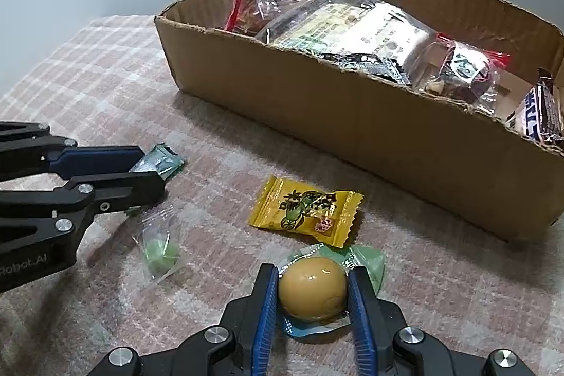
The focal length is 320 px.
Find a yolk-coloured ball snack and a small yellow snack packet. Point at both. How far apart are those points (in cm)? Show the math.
Yolk-coloured ball snack: at (314, 283), depth ≈ 11.2 cm
Small yellow snack packet: at (288, 204), depth ≈ 14.7 cm
Offset across the image ≈ 3.0 cm
Depth offset = 14.7 - 11.2 = 3.5 cm
Total distance = √(offset across the image² + depth offset²) = √(3.0² + 3.5²) = 4.6 cm
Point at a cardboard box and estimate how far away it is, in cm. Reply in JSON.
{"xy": [449, 153], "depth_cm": 11.7}
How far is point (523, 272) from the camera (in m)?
0.127
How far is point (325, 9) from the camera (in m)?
0.186
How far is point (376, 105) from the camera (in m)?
0.120
